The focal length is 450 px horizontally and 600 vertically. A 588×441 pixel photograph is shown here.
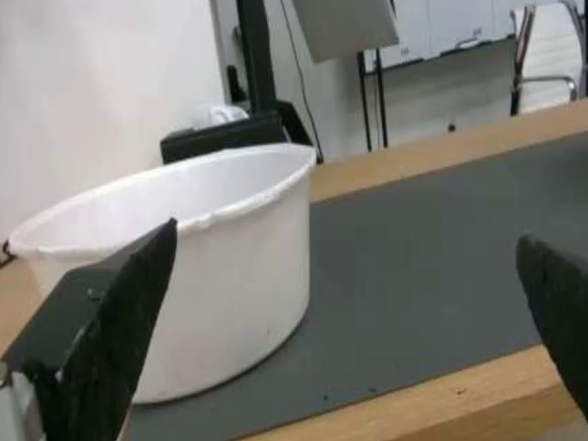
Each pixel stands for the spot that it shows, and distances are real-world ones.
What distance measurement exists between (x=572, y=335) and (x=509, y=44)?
354.0 cm

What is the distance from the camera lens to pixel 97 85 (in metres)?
0.815

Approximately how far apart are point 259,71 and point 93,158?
1.195 feet

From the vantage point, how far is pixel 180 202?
453 millimetres

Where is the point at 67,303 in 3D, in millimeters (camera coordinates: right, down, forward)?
(-46, 13, 90)

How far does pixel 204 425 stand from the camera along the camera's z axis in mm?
267

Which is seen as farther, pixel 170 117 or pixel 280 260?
pixel 170 117

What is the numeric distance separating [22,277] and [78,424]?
2.088 ft

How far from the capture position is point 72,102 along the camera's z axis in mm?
815

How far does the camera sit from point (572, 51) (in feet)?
8.464

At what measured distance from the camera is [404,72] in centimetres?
309.7

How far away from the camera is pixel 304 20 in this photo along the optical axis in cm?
207.2

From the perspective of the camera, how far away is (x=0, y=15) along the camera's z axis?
780mm

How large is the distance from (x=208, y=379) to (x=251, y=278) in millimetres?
59

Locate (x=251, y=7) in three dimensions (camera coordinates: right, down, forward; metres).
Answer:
(-0.088, -0.336, 0.951)

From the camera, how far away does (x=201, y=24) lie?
0.817m

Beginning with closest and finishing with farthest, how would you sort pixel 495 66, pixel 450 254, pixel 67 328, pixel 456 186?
1. pixel 67 328
2. pixel 450 254
3. pixel 456 186
4. pixel 495 66

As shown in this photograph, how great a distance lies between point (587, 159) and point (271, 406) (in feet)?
1.646

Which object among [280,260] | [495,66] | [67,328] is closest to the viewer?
[67,328]

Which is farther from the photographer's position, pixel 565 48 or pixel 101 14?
pixel 565 48

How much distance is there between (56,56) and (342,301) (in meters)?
0.685

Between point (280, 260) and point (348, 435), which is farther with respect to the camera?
point (280, 260)

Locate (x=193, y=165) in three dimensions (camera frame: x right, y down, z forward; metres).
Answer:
(-0.101, -0.042, 0.455)
